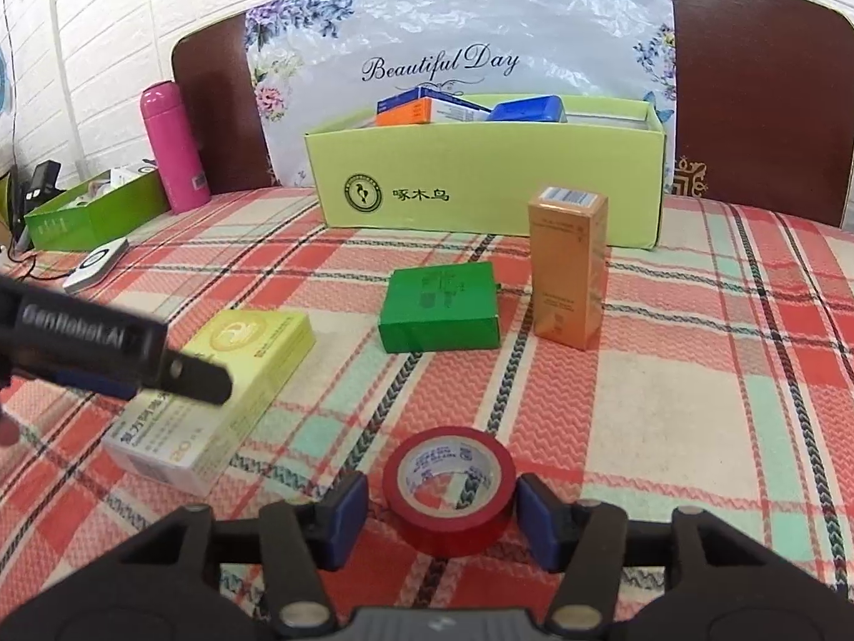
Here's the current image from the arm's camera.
If this image were a map with north pointing down, which of the pink tumbler or the red tape roll would lie further north?
Options: the pink tumbler | the red tape roll
Answer: the red tape roll
If a bug swapped left and right in a detector, which object would it wrongly call the right one, the red tape roll or the pink tumbler?
Options: the pink tumbler | the red tape roll
Answer: the pink tumbler
Which has less clearance from the photo's bottom edge, the pink tumbler or the red tape roll?
Options: the pink tumbler | the red tape roll
Answer: the red tape roll
Scanning the image from right to left, is the red tape roll passed before the pink tumbler?
Options: no | yes
Answer: yes
